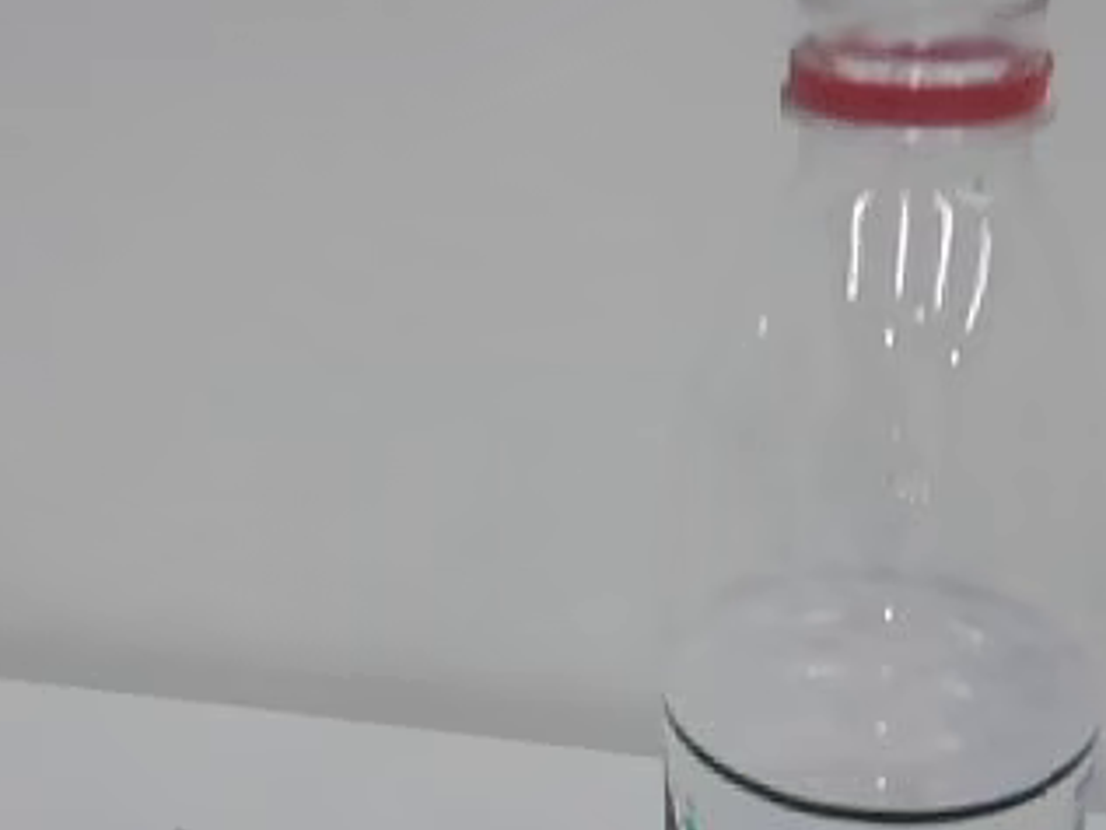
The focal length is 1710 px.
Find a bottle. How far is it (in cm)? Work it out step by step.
Position in the image: (887, 502)
Edges: (666, 685), (1096, 707)
Size in pixels = √((1096 - 666)² + (707 - 685)²) = 431 px
Physical size ≈ 5.8 cm
Distance = focal length · physical size / size in pixels = 1710 · 5.8 / 431 = 23.0 cm
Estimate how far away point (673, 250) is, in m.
0.416
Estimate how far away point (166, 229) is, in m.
0.444
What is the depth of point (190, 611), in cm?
49.9
